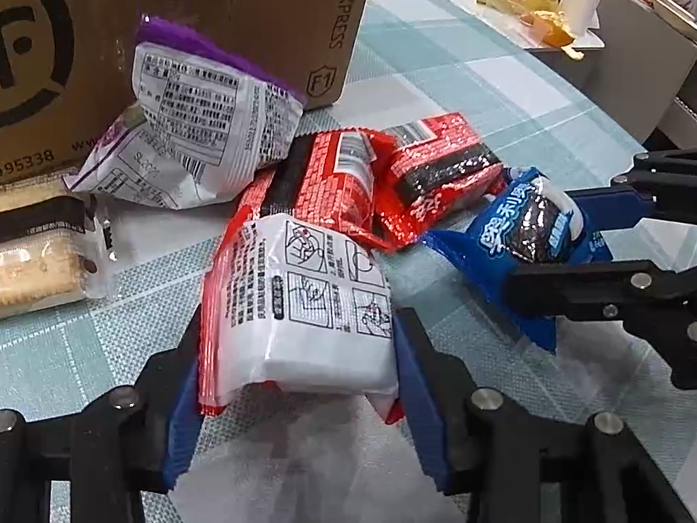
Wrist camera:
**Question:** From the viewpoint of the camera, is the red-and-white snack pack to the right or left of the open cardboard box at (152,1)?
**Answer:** Right

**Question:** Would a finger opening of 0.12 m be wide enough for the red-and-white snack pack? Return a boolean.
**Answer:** True

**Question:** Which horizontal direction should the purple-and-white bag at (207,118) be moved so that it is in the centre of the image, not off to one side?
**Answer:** Right

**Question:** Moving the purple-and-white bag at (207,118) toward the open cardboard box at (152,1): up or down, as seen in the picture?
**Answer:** Up

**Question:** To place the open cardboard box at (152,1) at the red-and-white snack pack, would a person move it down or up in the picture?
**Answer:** Down

